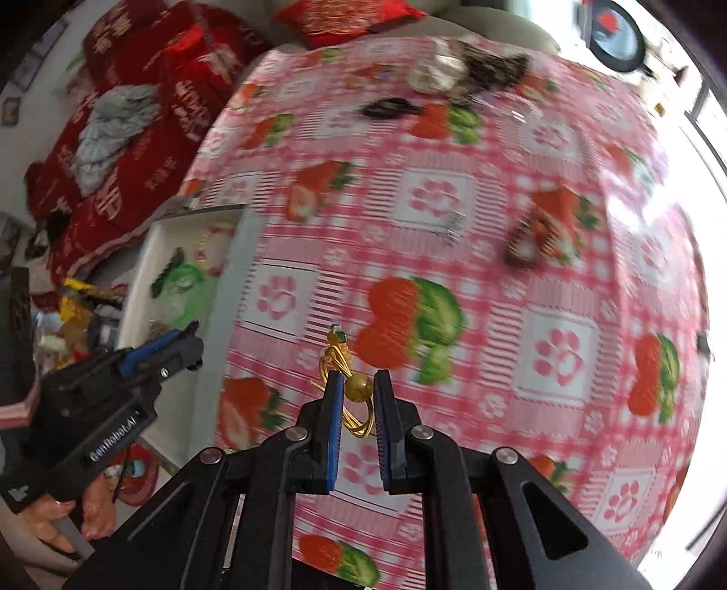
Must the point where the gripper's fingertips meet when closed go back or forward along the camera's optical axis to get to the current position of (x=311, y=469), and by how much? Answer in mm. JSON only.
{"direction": "back", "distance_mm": 65}

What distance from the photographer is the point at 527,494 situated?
0.161 ft

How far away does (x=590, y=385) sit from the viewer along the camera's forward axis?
162mm

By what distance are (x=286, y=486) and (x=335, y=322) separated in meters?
0.19

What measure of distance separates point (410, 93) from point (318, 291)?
11.68 inches

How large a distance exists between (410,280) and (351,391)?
131 millimetres

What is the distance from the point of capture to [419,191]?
24.7 centimetres

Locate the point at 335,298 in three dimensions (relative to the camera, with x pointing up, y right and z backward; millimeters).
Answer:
(10, -18, -246)

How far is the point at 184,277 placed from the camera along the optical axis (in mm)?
306

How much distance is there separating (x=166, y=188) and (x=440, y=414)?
135.0cm

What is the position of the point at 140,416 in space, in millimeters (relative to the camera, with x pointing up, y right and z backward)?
(-52, -105, -99)

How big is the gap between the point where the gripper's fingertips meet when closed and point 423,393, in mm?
95

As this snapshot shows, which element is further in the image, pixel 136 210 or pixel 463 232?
pixel 136 210

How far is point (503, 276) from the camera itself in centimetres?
20.7

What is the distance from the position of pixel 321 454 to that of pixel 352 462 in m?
0.16

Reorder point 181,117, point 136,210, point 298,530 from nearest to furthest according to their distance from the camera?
1. point 298,530
2. point 181,117
3. point 136,210

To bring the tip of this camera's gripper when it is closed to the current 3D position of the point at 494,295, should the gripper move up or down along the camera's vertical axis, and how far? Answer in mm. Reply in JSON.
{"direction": "up", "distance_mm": 48}

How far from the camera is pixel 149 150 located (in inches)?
30.87

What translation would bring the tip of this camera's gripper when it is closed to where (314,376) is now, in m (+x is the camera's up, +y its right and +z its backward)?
(-0.020, -0.037, -0.105)

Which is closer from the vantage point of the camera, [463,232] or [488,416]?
[488,416]

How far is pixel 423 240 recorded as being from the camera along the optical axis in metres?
0.23

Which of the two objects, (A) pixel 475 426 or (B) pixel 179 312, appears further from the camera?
(B) pixel 179 312

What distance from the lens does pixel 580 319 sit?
0.581 feet

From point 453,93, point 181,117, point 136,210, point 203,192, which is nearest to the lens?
point 453,93

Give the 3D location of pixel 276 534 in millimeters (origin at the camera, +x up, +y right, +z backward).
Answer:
(-44, -16, -40)

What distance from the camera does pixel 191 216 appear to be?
1.005ft

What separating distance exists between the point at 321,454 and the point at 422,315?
0.547 ft
